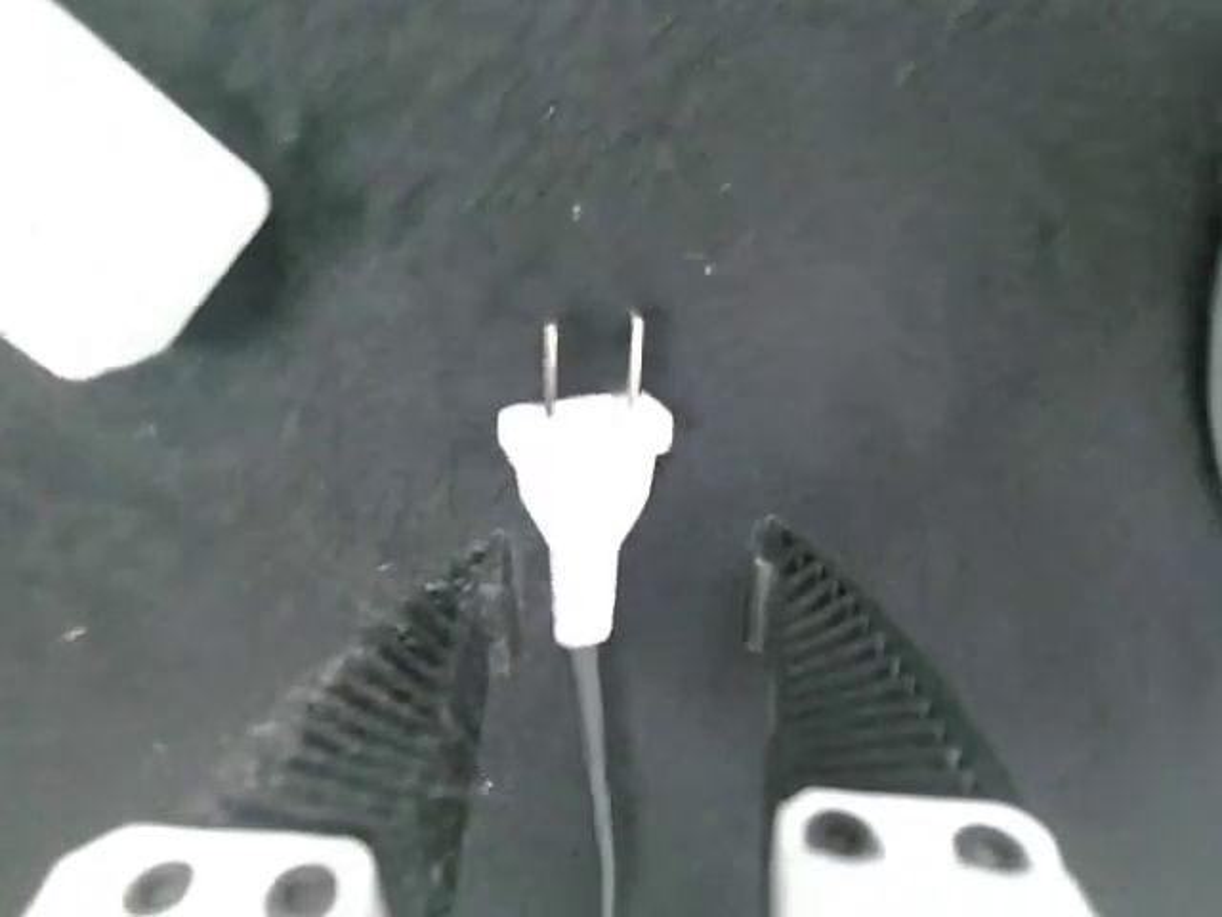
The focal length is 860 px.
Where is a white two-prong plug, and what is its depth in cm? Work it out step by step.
Location: (583, 453)
Edge pixels: (521, 498), (655, 460)
Span in the image = √((655 - 521)² + (498 - 460)²) = 139 px
Physical span ≈ 2.1 cm
Distance = focal length · physical span / span in the image = 860 · 2.1 / 139 = 13.0 cm
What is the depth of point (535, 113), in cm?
11.7
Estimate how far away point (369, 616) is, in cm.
13.8
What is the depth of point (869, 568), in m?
0.151
